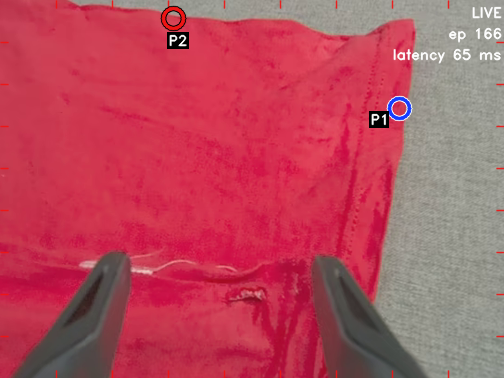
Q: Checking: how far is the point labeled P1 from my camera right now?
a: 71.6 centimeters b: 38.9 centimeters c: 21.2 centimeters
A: c
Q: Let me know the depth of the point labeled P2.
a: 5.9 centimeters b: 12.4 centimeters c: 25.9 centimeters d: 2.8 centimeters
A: c
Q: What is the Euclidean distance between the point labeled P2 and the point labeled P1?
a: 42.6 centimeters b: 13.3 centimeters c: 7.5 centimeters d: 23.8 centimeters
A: b
